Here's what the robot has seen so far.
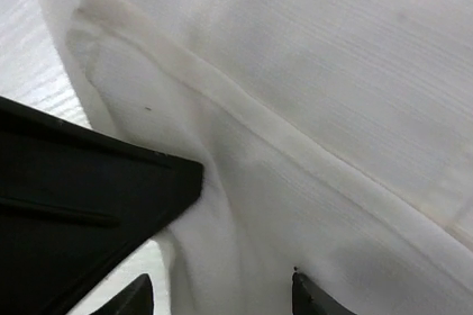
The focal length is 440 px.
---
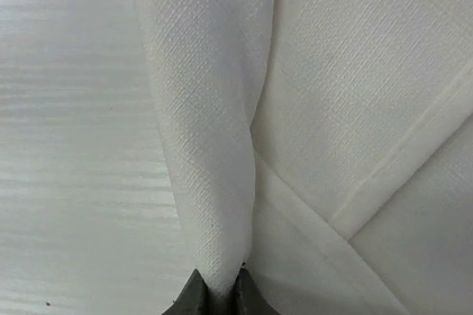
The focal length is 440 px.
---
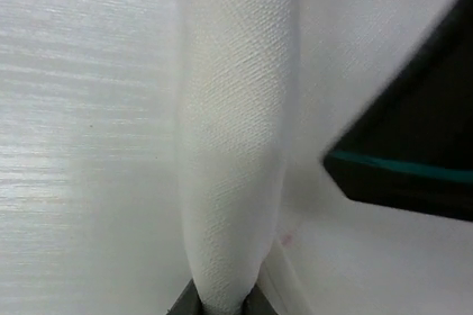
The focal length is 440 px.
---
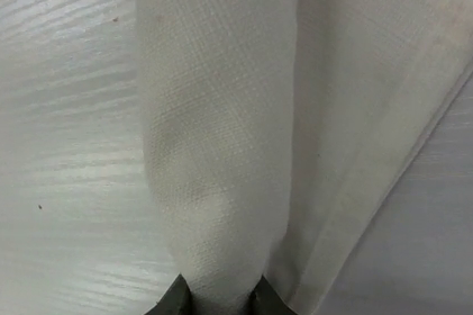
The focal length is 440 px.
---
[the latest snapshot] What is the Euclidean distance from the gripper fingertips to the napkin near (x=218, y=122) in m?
0.058 metres
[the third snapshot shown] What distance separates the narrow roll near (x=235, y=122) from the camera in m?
0.120 metres
